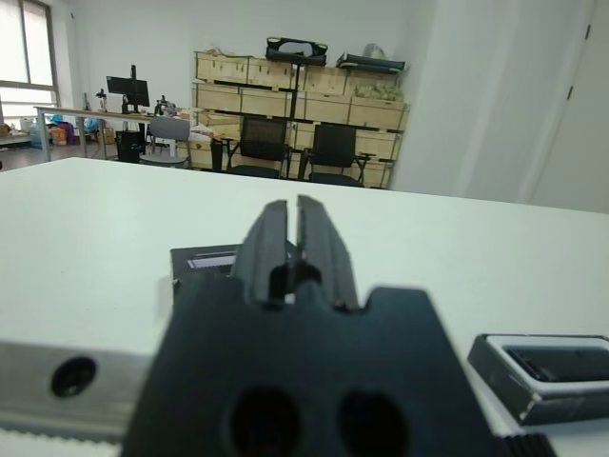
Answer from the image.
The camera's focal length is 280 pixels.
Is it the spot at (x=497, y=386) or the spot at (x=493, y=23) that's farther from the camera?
The spot at (x=493, y=23).
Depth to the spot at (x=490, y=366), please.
Around 0.5 feet.
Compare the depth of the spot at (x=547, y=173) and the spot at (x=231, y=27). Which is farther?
The spot at (x=231, y=27).
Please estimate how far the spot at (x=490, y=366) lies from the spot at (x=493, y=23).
Around 9.4 feet.
